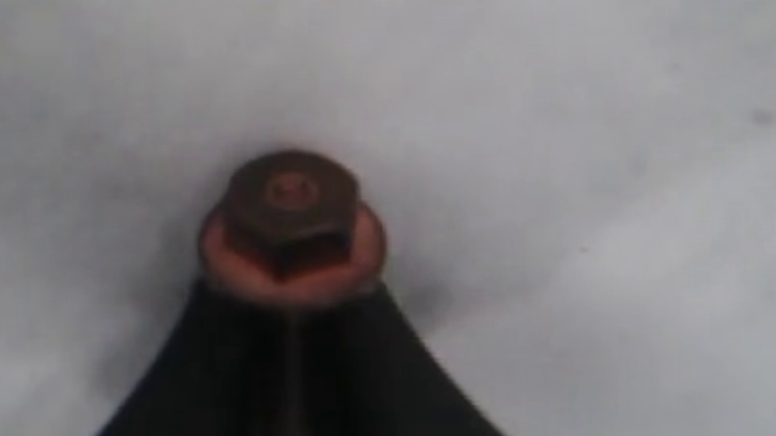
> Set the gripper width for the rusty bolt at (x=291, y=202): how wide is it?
1.4 cm
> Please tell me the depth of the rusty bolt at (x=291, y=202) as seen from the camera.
10.3 cm
